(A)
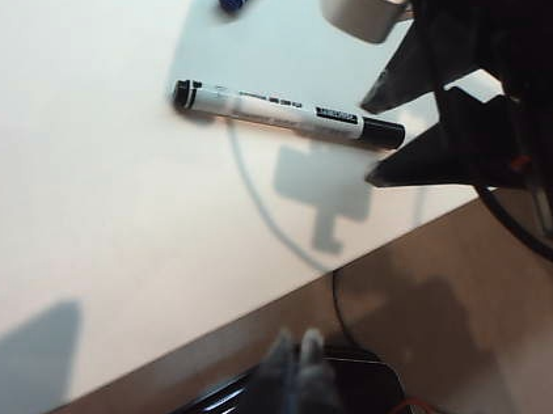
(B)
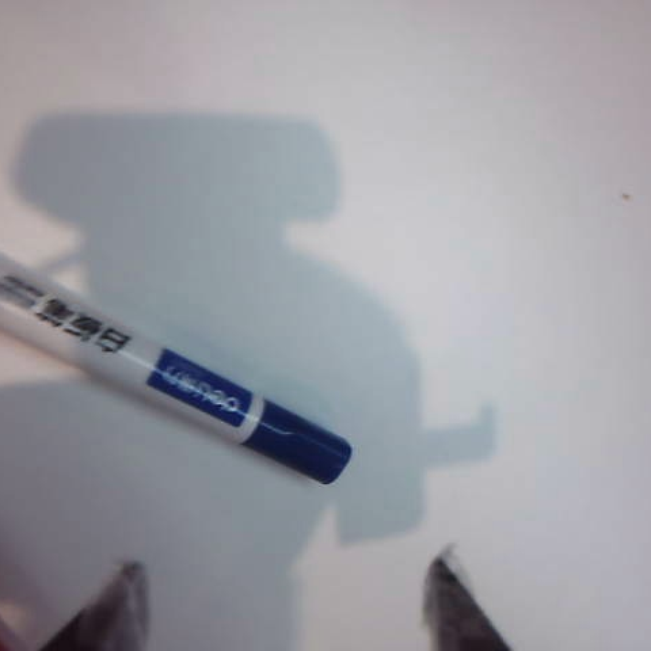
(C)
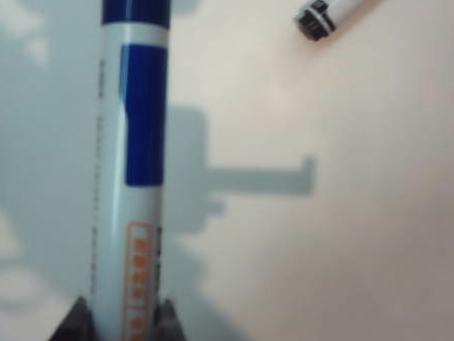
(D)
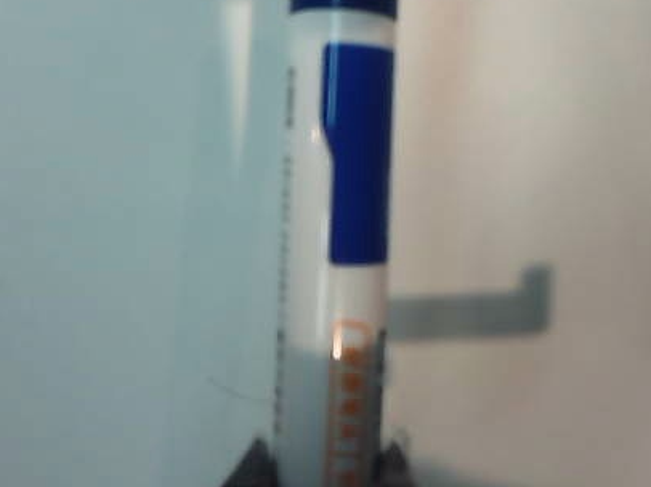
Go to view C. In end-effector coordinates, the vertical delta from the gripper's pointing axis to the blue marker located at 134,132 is 3.9 cm up.
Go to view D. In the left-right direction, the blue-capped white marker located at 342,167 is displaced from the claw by 0.3 cm right.
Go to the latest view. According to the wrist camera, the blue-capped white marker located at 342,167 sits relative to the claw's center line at 4.1 cm up.
